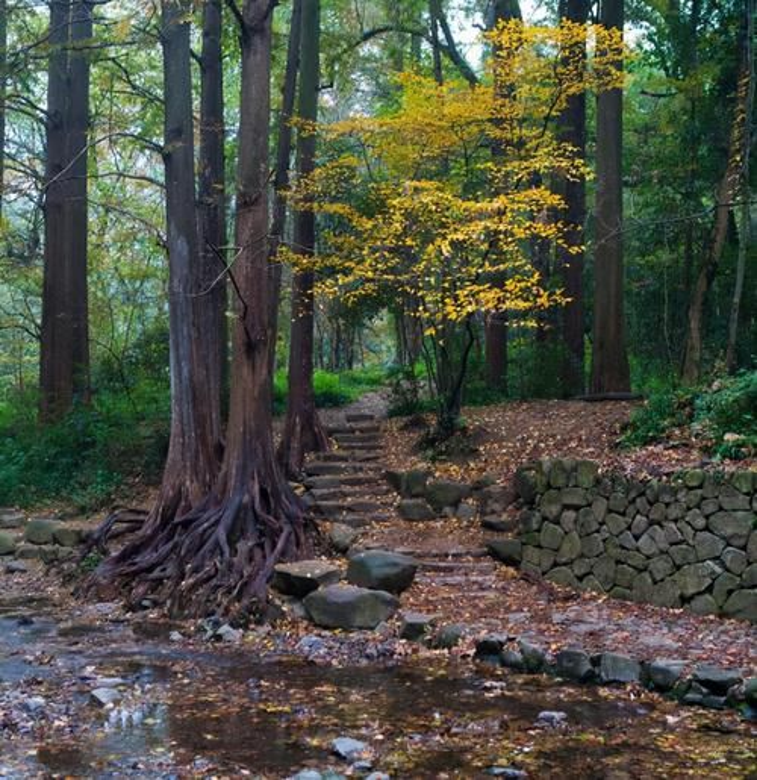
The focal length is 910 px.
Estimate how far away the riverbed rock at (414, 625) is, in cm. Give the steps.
Endpoints: (400, 625), (433, 625)
Real size ≈ 30.4 cm
Apparent size = 433 - 400 = 33 px
Distance from the camera = focal length * real size / apparent size = 910 * 30.4 / 33 = 838.3 cm
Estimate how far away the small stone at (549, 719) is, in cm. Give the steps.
Endpoints: (536, 716), (566, 720)
Real size ≈ 20.4 cm
Apparent size = sqrt((566 - 536)^2 + (720 - 716)^2) = 30 px
Distance from the camera = focal length * real size / apparent size = 910 * 20.4 / 30 = 618.8 cm
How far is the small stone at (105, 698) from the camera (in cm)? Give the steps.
Endpoints: (90, 696), (120, 696)
Real size ≈ 21.1 cm
Apparent size = 120 - 90 = 30 px
Distance from the camera = focal length * real size / apparent size = 910 * 21.1 / 30 = 640.0 cm
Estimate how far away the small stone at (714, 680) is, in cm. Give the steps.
Endpoints: (692, 671), (741, 682)
Real size ≈ 34.8 cm
Apparent size = sqrt((741 - 692)^2 + (682 - 671)^2) = 50 px
Distance from the camera = focal length * real size / apparent size = 910 * 34.8 / 50 = 633.4 cm
